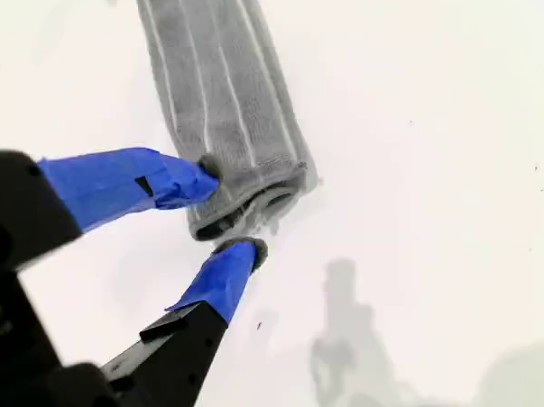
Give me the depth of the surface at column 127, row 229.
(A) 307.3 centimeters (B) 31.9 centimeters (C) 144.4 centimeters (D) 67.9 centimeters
(B)
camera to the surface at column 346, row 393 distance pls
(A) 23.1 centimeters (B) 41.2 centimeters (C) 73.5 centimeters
(A)
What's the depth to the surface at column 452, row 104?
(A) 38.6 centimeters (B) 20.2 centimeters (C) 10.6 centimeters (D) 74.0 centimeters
(B)
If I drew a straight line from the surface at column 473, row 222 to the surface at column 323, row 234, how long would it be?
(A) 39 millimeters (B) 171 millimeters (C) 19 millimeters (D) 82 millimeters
(D)
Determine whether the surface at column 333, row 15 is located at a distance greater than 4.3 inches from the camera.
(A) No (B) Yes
(B)
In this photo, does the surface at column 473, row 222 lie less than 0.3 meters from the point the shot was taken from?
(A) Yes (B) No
(A)
